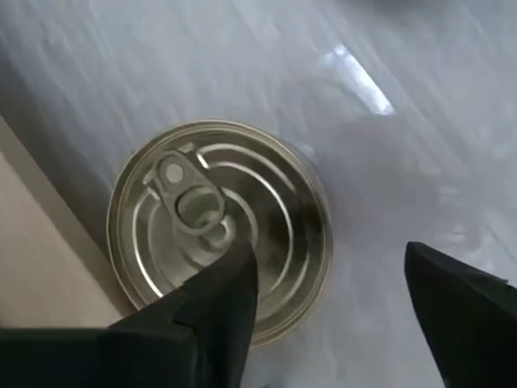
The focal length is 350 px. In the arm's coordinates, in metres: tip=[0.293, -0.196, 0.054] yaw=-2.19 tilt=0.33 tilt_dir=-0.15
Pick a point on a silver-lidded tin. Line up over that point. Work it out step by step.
Silver-lidded tin: at (215, 186)
Going straight down, the gripper lands at: (334, 252)
Gap right in the image ≈ -0.040 m
Gap up in the image ≈ 0.021 m
Image right, in the arm's axes = (cos(yaw), sin(yaw)) = (cos(-2.19), sin(-2.19)) = (-0.580, -0.814)
Image up, in the arm's axes = (-sin(yaw), cos(yaw)) = (0.814, -0.580)
Move = gap right · image right + gap up · image up = -0.040 · (-0.580, -0.814) + 0.021 · (0.814, -0.580) = (0.040, 0.020) m
Goal = tip + move = (0.293, -0.196) + (0.040, 0.020) = (0.333, -0.176) m
Distance to move = √(0.040² + 0.020²) = 0.045 m
Lined up before the move (within 0.02 m)? 0.045 ≥ 0.02, so no
